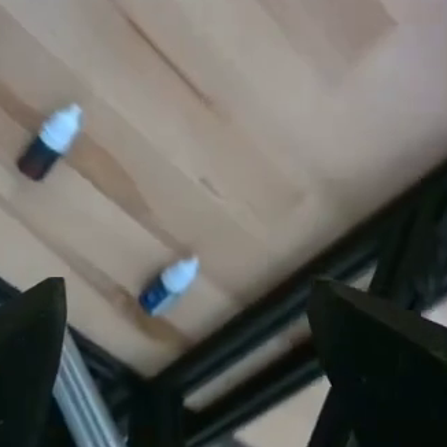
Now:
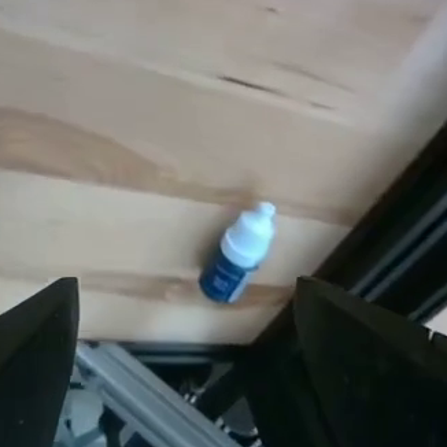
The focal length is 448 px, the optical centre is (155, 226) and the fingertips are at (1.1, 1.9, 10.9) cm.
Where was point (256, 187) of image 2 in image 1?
[195, 248]
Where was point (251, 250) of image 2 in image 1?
[177, 281]
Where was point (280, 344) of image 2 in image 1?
[168, 382]
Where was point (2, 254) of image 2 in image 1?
[44, 218]
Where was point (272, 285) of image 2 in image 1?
[179, 330]
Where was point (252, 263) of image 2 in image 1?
[176, 290]
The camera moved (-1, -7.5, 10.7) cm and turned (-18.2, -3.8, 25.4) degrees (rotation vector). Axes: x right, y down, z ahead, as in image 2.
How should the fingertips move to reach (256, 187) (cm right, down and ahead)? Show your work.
Same point in image 1: (195, 248)
Lens distortion: small
With the camera's turn undone = (195, 248) rotated by (18.2, 3.8, -25.4) degrees = (200, 80)
Shift in y = 80 - 187 = -107 px
Pixels from centre = 80 - 226 = -146 px
Depth = (focal length * move down - pixels from centre * move ahead) / shift = (448 * (-7.5) - (-146) * 10.7) / (-107) = (-3360 - (-1562.2)) / (-107) = -1797.8 / (-107) = 16.8 cm
Right of the camera = (x - centre x) * depth / focal length = (256 - 155) * 16.8 / 448 = 3.8 cm
Down from the camera = (y - centre y) * depth / focal length = (187 - 226) * 16.8 / 448 = -1.5 cm
From the fingertips = (right, down, depth) - fingertips = (3.8, -1.5, 16.8) - (1.1, 1.9, 10.9) = (2.7, -3.4, 5.9) cm
Is that point where the fingertips would close? no
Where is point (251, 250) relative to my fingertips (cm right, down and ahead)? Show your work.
Same point in image 1: (177, 281)
Lens distortion: small
With the camera's turn undone = (177, 281) rotated by (18.2, 3.8, -25.4) degrees = (197, 120)
Shift in y = 120 - 250 = -130 px
Pixels from centre = 120 - 226 = -106 px
Depth = (focal length * move down - pixels from centre * move ahead) / shift = (448 * (-7.5) - (-106) * 10.7) / (-130) = (-3360 - (-1134.2)) / (-130) = -2225.8 / (-130) = 17.1 cm
Right of the camera = (x - centre x) * depth / focal length = (251 - 155) * 17.1 / 448 = 3.7 cm
Down from the camera = (y - centre y) * depth / focal length = (250 - 226) * 17.1 / 448 = 0.9 cm
From the fingertips = (right, down, depth) - fingertips = (3.7, 0.9, 17.1) - (1.1, 1.9, 10.9) = (2.6, -1.0, 6.2) cm
Is that point where the fingertips would close? no
